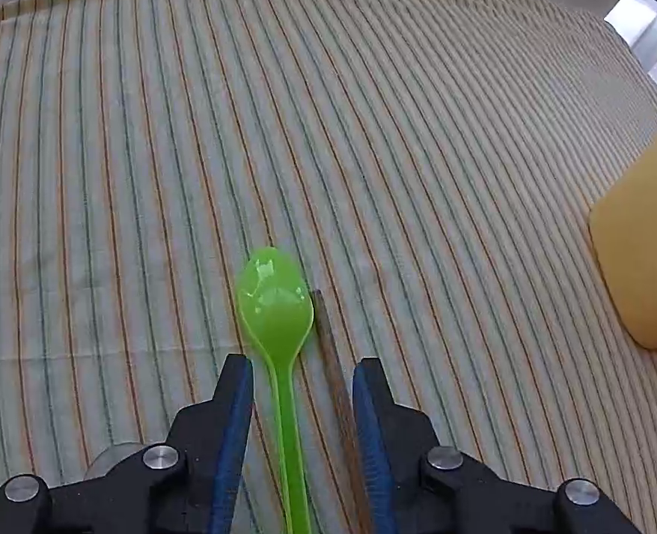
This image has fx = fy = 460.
The range offset of the point at (x=656, y=13) beyond the point at (x=6, y=119) is 466 mm.
The distance of the point at (x=392, y=7) from the point at (x=249, y=141) is about 159 mm.
Measured from the camera, the point at (x=392, y=7) is 263 mm away.
Seen from the camera, the point at (x=212, y=1) lies at a depth of 219 mm.
In the real scene, the point at (x=353, y=16) and the point at (x=212, y=1) are separated by 84 mm, point to point.
